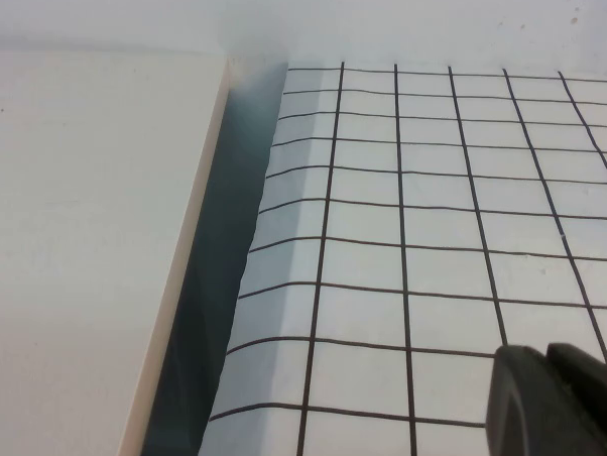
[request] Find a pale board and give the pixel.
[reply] [83, 248]
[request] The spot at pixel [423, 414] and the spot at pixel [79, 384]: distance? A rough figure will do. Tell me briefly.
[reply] Estimated: 7 inches.
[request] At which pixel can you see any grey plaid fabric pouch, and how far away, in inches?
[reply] I don't see any grey plaid fabric pouch in this image.
